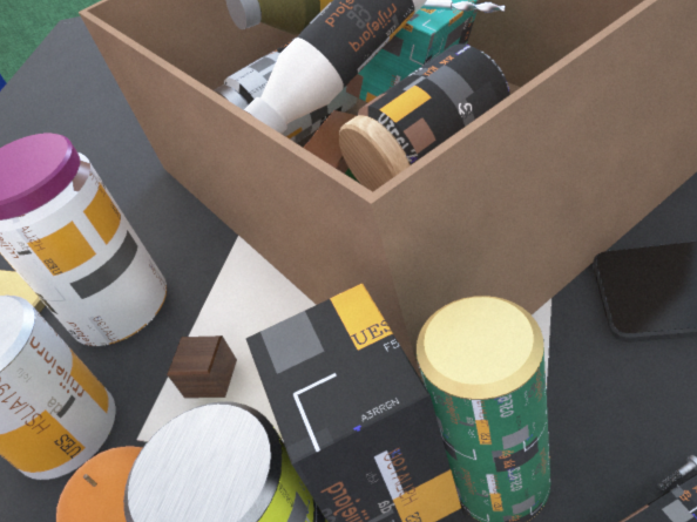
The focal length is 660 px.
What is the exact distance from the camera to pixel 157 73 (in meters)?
0.462

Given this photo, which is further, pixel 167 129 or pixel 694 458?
pixel 167 129

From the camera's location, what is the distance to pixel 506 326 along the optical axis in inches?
10.80

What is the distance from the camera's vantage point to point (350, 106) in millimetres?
638

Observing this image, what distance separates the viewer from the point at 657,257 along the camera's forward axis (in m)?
0.439

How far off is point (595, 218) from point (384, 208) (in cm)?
19.6

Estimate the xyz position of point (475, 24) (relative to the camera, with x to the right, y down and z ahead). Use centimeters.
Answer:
(12.1, -22.4, 61.8)

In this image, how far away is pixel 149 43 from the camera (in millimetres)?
599

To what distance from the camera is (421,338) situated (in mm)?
282

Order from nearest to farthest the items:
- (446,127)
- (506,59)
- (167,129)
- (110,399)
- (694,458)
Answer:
1. (694,458)
2. (446,127)
3. (110,399)
4. (167,129)
5. (506,59)

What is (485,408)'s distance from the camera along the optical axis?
26.3 centimetres

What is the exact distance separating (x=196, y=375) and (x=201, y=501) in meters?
0.162

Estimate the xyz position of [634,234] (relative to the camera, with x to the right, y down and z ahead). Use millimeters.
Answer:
(205, -19, 468)

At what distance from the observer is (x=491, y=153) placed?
1.080 ft

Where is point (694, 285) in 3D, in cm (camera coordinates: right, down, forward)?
(22.1, 1.6, 41.7)

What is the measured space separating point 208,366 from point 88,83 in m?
0.579

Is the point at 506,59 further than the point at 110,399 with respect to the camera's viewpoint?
Yes

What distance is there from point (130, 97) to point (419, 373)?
381 millimetres

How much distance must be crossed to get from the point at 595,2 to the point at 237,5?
272 millimetres

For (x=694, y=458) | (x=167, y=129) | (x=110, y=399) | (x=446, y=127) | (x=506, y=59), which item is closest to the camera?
(x=694, y=458)

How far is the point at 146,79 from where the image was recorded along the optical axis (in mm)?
502

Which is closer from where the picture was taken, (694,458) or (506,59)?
(694,458)

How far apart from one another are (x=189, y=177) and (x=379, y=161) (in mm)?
238
